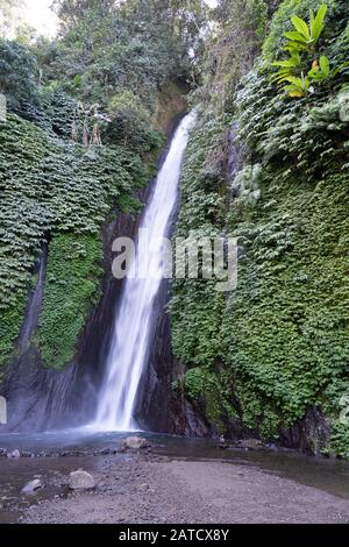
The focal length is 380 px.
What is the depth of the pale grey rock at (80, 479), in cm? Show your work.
Edges: (67, 481), (95, 481)
True size ≈ 31.7 cm
Size in pixels = 95 - 67 = 28 px
Distance from the camera = focal length * true size / size in pixels = 380 * 31.7 / 28 = 430.2 cm
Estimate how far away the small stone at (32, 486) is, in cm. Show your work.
Edges: (22, 492), (41, 480)
True size ≈ 25.4 cm
Size in pixels = sqrt((41 - 22)^2 + (492 - 480)^2) = 22 px
Distance from the camera = focal length * true size / size in pixels = 380 * 25.4 / 22 = 438.7 cm
